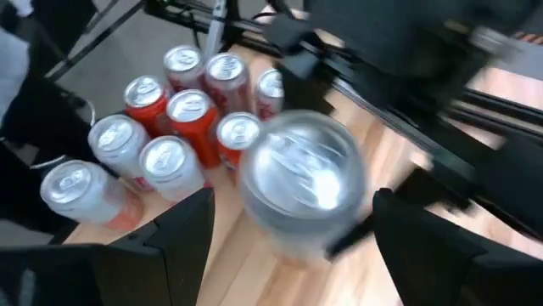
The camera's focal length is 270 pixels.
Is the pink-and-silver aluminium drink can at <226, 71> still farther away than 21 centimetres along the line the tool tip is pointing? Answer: Yes
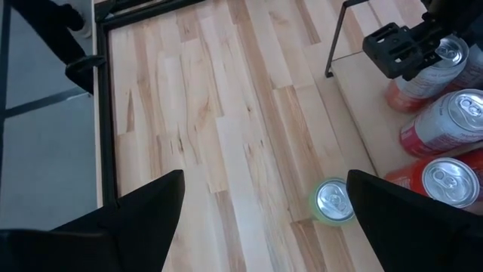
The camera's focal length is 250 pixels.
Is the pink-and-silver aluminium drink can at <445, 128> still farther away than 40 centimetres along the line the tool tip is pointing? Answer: No
